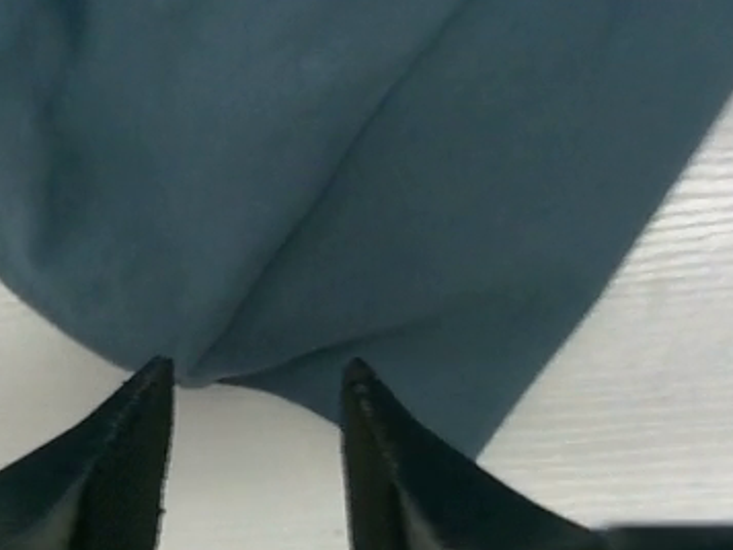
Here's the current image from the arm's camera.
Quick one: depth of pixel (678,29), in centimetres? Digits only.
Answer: 18.0
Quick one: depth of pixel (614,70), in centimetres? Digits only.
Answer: 18.2
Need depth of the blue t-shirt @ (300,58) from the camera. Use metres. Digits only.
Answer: 0.177
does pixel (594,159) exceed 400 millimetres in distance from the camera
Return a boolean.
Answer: false
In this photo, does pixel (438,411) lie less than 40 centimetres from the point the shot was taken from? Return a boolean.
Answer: true
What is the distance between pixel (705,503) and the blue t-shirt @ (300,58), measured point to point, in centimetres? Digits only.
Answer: 15.1
